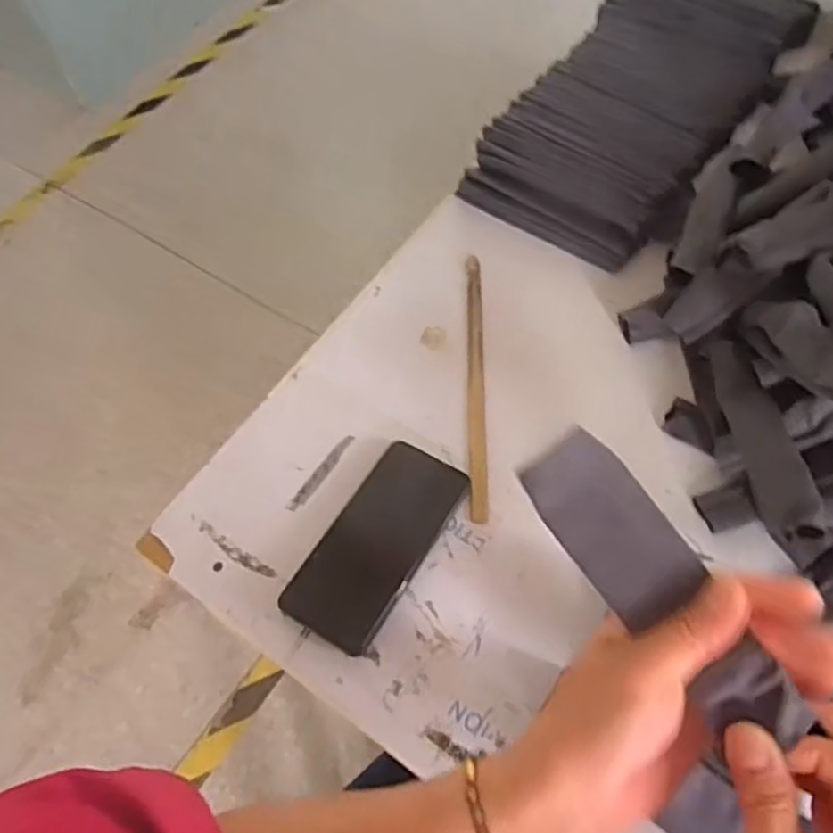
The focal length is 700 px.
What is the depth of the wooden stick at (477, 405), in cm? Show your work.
Edges: (470, 254), (479, 524)
Physical size across the view: about 23.8 cm
Size in the image = sqrt((479 - 470)^2 + (524 - 254)^2) = 270 px
Depth = focal length * physical size / size in the image = 700 * 23.8 / 270 = 61.7 cm
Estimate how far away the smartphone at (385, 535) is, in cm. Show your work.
Edges: (431, 455), (316, 634)
Physical size across the view: about 16.8 cm
Size in the image = sqrt((431 - 316)^2 + (634 - 455)^2) = 213 px
Depth = focal length * physical size / size in the image = 700 * 16.8 / 213 = 55.2 cm
